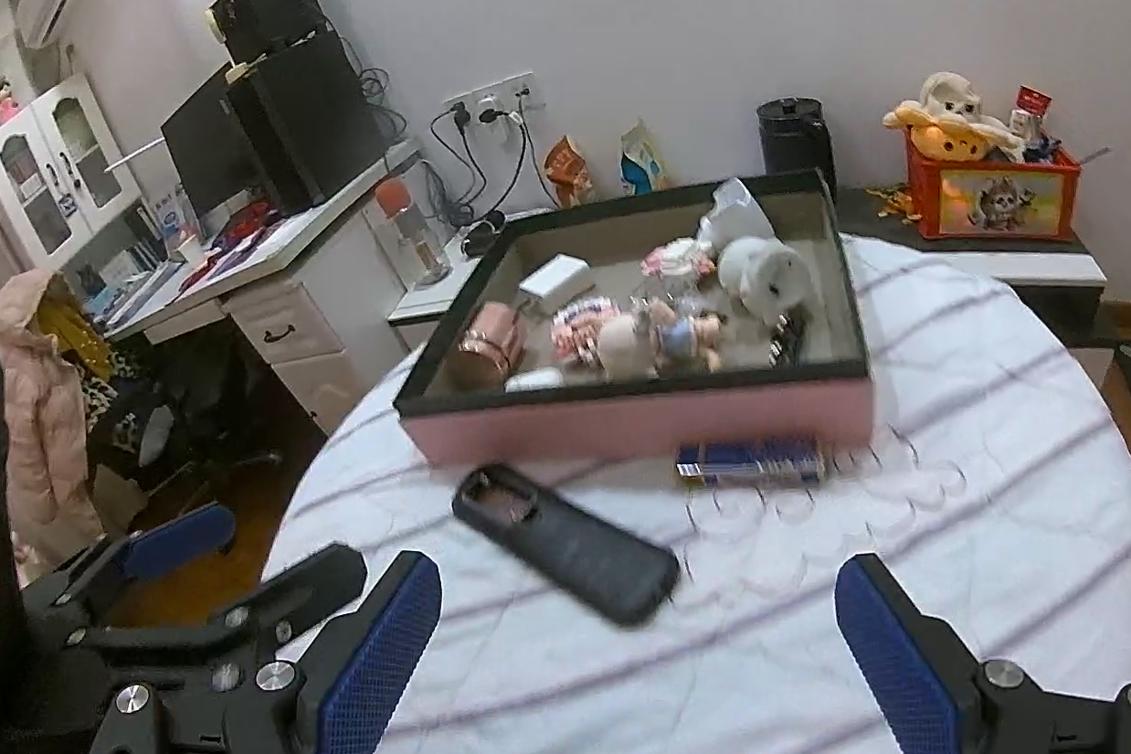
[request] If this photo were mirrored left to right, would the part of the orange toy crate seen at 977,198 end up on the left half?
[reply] yes
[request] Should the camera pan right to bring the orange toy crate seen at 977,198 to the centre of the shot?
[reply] yes
